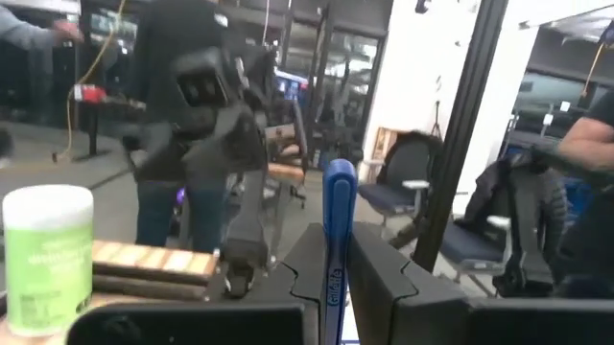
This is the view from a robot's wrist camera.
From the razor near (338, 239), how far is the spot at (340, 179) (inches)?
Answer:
Around 0.7 in.
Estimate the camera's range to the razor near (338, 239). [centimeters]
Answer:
It's roughly 9.5 cm from the lens.
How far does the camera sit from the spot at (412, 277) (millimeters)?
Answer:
I'd say 66 mm.
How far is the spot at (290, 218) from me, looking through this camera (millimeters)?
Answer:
3204 mm, roughly.
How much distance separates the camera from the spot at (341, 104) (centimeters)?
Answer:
I'd say 459.0 cm.
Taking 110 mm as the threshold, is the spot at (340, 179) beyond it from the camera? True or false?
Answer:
false
